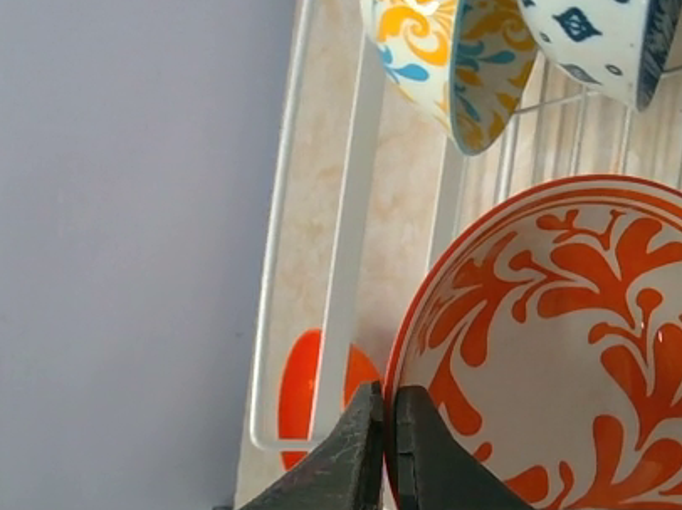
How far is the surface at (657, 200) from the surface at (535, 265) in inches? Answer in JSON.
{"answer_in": 1.4}

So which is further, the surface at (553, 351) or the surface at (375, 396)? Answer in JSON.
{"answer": "surface at (553, 351)"}

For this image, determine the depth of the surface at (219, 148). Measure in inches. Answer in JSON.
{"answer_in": 31.0}

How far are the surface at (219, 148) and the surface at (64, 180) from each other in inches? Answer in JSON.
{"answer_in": 6.5}

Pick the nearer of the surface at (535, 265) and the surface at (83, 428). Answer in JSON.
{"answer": "surface at (535, 265)"}

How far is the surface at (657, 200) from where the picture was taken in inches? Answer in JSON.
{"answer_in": 6.4}

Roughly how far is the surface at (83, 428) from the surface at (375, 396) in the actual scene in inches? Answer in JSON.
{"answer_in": 26.6}

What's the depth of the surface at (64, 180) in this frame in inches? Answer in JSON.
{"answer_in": 28.5}

